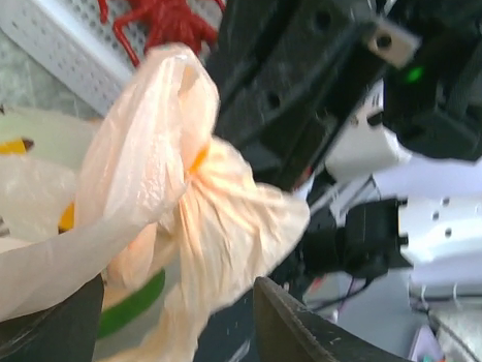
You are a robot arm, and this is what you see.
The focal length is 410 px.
- tcp to the red toy at (x=160, y=5) along the approach axis, how far
- Estimated 14.1 inches.
- Is the red toy at (x=160, y=5) left or right of the robot hand?
- That's left.
